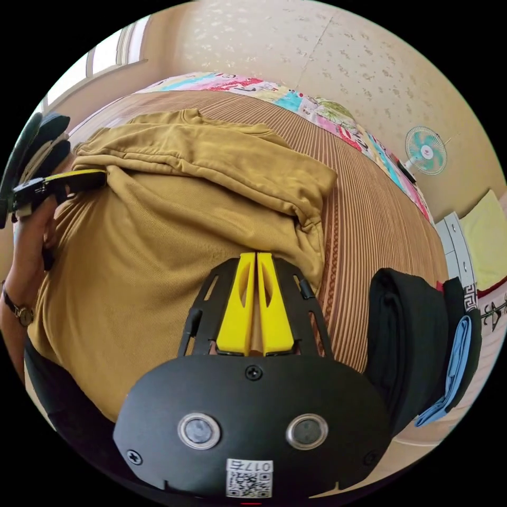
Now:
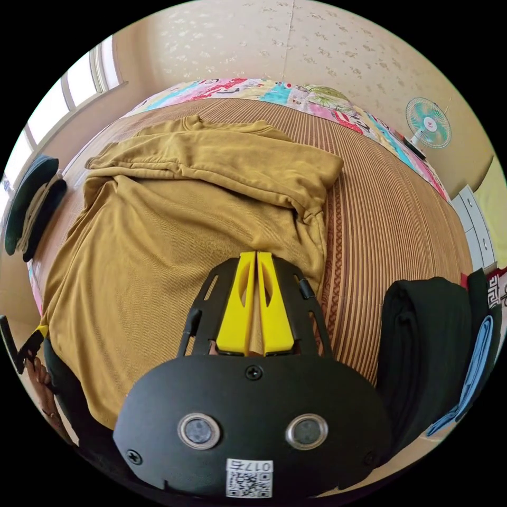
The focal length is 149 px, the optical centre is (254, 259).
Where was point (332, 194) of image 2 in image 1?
[331, 206]
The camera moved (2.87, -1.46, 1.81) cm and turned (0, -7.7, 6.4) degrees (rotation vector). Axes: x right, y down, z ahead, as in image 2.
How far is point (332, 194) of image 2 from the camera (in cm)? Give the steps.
In image 1: (331, 206)
Lens distortion: too large to triangulate
Estimated depth ≈ 18.0 cm
